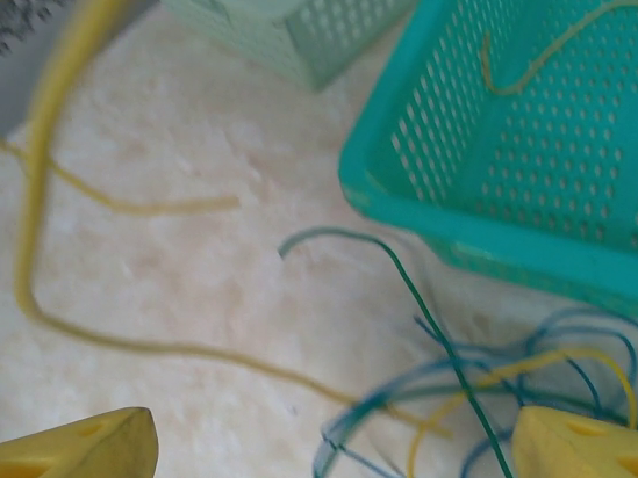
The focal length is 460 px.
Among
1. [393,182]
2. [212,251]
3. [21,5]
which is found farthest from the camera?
[21,5]

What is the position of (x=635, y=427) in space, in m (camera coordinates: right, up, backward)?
(0.154, -0.092, -0.212)

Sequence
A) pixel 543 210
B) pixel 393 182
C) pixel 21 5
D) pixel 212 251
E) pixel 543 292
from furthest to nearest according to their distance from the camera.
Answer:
pixel 21 5 > pixel 212 251 > pixel 543 210 > pixel 543 292 > pixel 393 182

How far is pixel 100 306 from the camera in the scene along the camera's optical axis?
1.112 feet

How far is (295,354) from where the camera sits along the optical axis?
0.279 metres

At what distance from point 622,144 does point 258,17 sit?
0.260 metres

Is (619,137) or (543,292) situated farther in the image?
(619,137)

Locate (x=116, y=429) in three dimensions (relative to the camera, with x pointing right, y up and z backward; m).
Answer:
(-0.035, -0.033, -0.079)

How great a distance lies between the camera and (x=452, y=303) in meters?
0.269

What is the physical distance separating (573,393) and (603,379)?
0.017 metres

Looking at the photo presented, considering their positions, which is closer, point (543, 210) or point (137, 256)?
point (543, 210)

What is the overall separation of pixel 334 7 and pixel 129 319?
277 millimetres

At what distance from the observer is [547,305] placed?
0.253 m

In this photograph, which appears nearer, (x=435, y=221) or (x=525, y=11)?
(x=435, y=221)

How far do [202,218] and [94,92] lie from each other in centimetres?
24.0

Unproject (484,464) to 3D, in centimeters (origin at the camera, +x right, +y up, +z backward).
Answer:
(8.3, -11.4, -22.2)

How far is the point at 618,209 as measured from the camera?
267 millimetres

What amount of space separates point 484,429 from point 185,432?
0.565ft

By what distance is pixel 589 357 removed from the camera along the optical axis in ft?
0.765

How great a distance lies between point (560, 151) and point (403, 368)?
0.177 m

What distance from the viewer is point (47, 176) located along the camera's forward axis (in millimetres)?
435

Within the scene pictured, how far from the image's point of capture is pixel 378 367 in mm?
262

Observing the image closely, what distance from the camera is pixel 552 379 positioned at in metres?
0.233
